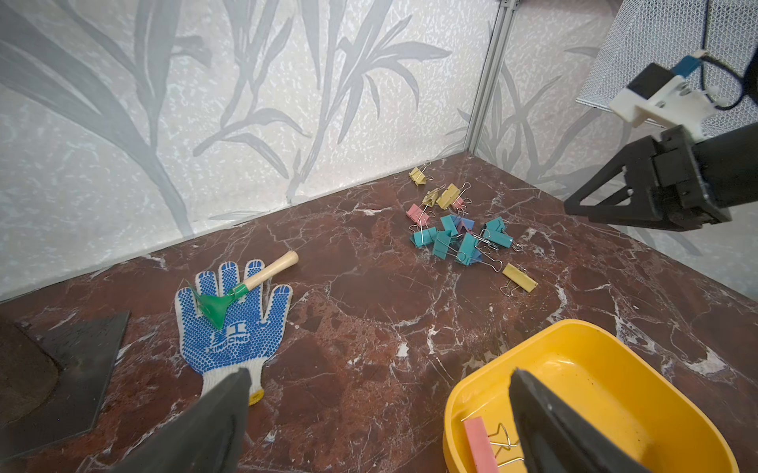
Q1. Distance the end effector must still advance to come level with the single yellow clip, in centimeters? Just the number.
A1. 31.1

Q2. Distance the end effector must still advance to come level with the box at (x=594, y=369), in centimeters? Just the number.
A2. 16.1

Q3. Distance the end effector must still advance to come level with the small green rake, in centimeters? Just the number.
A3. 24.7

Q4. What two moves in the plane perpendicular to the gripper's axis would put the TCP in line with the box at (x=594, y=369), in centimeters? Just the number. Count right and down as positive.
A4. [+27.0, +20.1]

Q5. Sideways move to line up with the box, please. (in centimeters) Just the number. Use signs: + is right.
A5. +27.0

